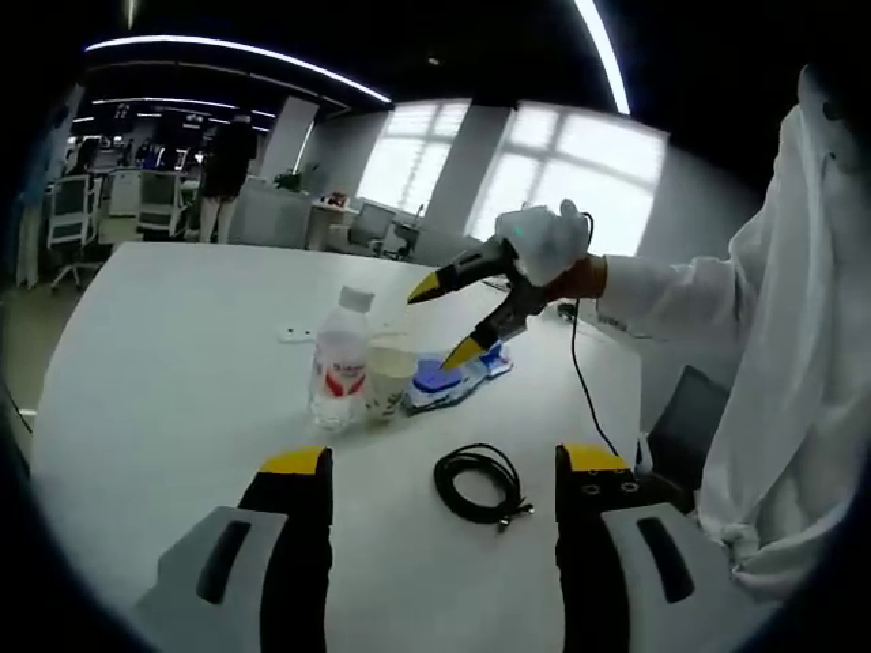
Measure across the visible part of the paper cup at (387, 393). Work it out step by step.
Real size ≈ 9.6 cm
Opposite edges: (384, 419), (394, 348)
Size in pixels = √((394 − 384)² + (419 − 348)²) = 72 px
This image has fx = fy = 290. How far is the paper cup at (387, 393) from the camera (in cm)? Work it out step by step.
Depth = focal length × real size ÷ size in pixels = 290 × 9.6 ÷ 72 = 38.7 cm
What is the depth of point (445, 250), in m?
3.16
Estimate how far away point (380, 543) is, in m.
0.20
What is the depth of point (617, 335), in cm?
208.7
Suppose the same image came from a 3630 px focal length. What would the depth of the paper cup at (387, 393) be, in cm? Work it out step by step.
Depth = focal length × real size ÷ size in pixels = 3630 × 9.6 ÷ 72 = 484.0 cm
